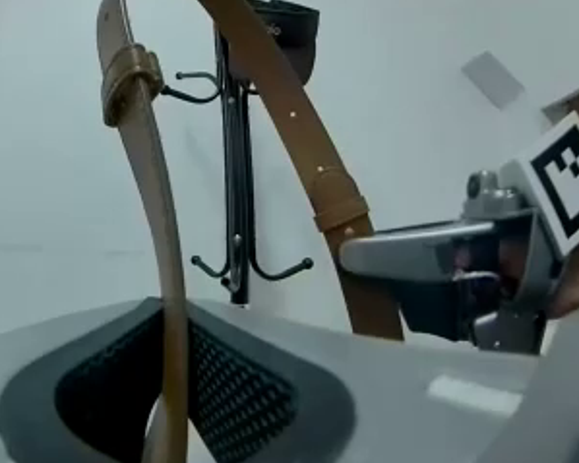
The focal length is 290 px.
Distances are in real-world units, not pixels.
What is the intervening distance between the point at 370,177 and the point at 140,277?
2.378 feet

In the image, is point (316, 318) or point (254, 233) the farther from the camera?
point (316, 318)

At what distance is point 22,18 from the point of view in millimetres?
558

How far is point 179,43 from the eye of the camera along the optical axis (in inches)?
29.64

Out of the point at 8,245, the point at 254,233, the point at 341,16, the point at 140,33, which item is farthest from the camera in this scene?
the point at 341,16

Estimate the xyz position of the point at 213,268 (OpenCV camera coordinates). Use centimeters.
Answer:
(-19.3, 10.2, 77.5)

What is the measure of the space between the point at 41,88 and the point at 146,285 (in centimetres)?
71.4

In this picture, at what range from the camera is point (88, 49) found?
65.4 cm

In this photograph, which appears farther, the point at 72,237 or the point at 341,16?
the point at 341,16

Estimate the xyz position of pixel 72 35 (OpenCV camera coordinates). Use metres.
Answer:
(-0.677, -0.644, 0.633)

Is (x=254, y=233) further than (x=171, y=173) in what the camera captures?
No

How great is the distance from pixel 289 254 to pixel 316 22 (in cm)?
57.3

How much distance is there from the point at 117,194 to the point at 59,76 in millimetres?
460

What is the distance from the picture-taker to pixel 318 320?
856 millimetres

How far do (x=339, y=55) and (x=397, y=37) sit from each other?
0.972 feet

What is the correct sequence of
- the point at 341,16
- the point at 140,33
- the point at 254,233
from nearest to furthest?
the point at 254,233 → the point at 140,33 → the point at 341,16

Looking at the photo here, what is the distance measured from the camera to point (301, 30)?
1.378 feet

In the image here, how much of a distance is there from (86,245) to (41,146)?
340 mm

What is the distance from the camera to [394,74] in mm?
991

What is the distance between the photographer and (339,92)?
3.010ft

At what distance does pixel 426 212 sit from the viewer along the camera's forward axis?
989mm

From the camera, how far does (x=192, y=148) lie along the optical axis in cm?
76.1

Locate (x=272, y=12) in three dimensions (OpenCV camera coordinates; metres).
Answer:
(-0.002, -0.334, 0.386)
